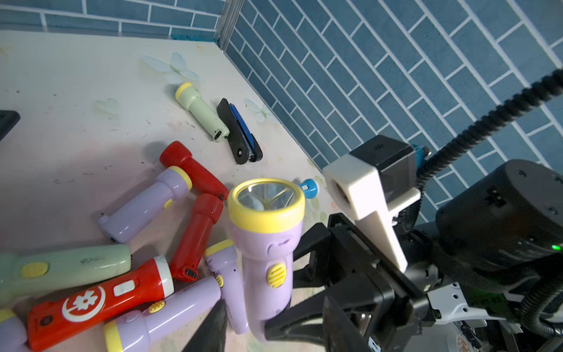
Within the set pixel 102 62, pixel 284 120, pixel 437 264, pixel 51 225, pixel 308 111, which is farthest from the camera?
pixel 284 120

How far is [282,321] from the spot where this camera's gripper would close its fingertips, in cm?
5.3

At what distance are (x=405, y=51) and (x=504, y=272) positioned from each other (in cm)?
46.9

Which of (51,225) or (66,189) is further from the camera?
(66,189)

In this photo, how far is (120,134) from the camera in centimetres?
31.8

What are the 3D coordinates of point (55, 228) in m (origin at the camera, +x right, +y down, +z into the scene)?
(-0.256, 0.042, 0.228)

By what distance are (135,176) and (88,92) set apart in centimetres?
15.7

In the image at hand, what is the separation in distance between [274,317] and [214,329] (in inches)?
3.08

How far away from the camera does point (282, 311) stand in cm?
14.1

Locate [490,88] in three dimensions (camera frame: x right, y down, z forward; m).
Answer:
(0.432, -0.188, 0.395)

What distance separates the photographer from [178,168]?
0.982 feet

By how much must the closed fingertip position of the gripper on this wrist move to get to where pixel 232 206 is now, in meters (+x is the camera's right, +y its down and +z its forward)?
(-0.026, -0.040, 0.023)

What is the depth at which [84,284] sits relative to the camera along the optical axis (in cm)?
20.7

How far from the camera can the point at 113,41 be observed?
391 mm

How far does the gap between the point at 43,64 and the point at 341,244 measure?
0.486 m

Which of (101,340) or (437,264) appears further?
(101,340)

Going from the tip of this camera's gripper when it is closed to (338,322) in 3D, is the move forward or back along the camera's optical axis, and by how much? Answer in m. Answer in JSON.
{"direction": "back", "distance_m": 0.021}

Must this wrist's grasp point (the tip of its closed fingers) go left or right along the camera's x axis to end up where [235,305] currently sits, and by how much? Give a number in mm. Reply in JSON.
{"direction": "left", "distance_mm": 55}

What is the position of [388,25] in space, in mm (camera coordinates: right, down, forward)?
(249, -335, 434)

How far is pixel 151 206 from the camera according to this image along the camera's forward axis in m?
0.267

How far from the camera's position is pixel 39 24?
0.335 meters

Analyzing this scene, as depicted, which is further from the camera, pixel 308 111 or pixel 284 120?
pixel 284 120

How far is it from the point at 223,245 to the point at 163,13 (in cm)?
53.4

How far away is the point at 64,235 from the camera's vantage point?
230 mm

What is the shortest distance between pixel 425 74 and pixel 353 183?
48.9 centimetres

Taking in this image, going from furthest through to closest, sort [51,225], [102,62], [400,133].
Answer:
[400,133] > [102,62] > [51,225]

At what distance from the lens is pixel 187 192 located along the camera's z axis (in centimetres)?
31.7
